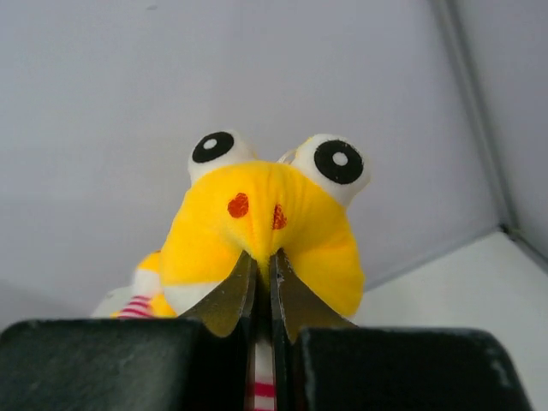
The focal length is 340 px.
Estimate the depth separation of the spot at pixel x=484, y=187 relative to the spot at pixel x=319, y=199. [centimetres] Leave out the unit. 52.9
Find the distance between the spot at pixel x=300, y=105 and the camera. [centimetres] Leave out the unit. 58.1
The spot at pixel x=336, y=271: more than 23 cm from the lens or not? no
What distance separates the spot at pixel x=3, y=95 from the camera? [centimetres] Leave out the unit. 54.2
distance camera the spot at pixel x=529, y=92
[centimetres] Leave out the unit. 40.8
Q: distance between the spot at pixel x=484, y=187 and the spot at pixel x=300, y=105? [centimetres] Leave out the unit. 41.7
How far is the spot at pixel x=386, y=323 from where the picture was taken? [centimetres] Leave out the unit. 68.3
